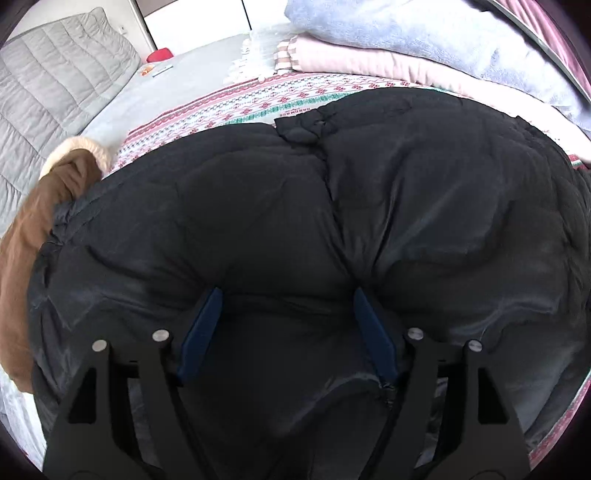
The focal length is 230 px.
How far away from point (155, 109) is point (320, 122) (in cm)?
44.9

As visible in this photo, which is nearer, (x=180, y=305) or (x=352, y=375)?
(x=352, y=375)

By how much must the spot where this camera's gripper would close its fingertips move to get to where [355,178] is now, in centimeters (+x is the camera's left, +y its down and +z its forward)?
(-4.3, -7.0, 0.5)

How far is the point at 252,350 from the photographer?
0.342 ft

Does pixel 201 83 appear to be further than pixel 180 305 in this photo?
Yes

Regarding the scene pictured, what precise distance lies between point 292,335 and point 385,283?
0.184 feet

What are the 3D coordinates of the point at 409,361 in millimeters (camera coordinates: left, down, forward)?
(-41, 43, 60)

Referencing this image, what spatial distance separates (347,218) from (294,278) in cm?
4.6

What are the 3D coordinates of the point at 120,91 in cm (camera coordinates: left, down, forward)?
(73.1, -62.5, 63.1)

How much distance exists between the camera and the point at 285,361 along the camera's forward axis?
100mm

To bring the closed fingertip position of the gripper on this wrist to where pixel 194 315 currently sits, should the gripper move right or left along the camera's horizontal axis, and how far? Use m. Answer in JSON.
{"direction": "left", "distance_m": 0.038}

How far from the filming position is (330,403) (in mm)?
89

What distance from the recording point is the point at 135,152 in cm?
30.2

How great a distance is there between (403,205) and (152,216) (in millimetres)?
168

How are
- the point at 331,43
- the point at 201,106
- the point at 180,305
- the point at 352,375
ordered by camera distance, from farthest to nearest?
1. the point at 201,106
2. the point at 331,43
3. the point at 180,305
4. the point at 352,375

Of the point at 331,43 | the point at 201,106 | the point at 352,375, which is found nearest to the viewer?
the point at 352,375

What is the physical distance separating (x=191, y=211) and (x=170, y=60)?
3.969 feet

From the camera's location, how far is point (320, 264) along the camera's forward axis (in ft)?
0.387

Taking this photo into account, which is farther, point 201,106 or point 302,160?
point 201,106

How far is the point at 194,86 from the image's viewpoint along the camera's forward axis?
41.9 centimetres

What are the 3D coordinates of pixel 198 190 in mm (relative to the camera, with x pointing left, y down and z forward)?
(62, -30, 147)

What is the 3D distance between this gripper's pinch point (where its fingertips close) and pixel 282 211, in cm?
4.8

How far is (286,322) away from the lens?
11.2cm

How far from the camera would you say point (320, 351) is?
0.335 feet

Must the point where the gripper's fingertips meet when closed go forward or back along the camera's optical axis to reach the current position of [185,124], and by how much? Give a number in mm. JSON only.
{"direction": "forward", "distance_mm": 176}

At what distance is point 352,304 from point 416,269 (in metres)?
0.040

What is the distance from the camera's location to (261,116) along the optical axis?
27.4 centimetres
